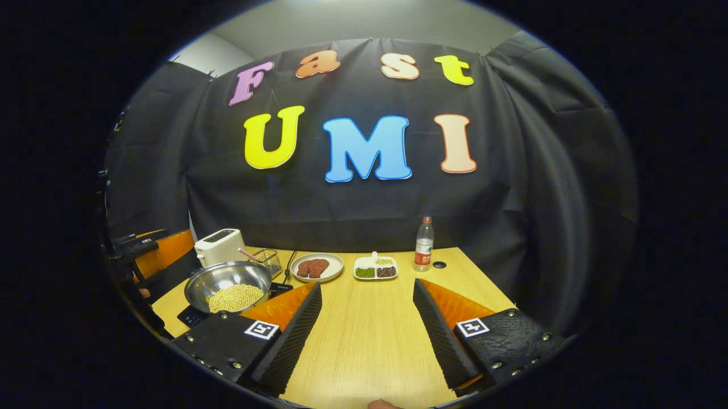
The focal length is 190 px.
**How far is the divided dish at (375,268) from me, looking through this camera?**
64.4 cm

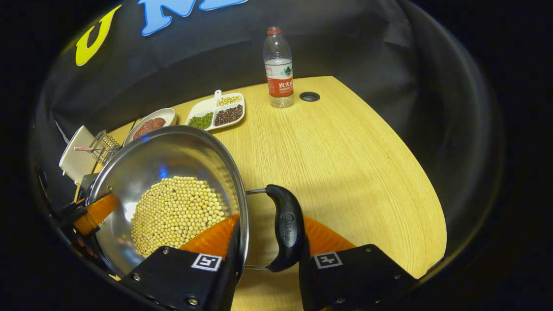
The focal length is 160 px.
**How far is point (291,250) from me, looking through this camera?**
8.6 cm

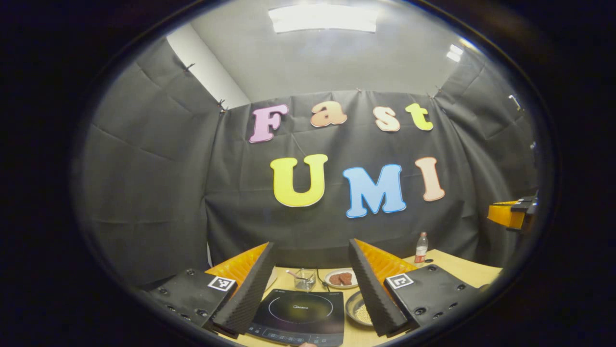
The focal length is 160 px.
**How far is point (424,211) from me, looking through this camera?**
76.3 cm

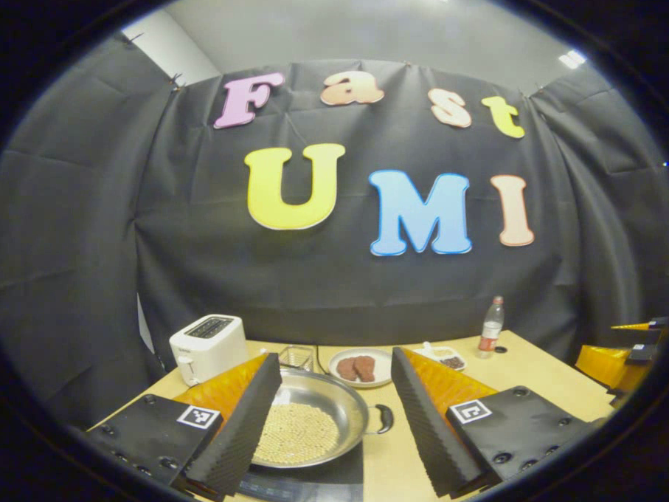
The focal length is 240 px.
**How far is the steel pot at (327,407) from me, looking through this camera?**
37.3 cm

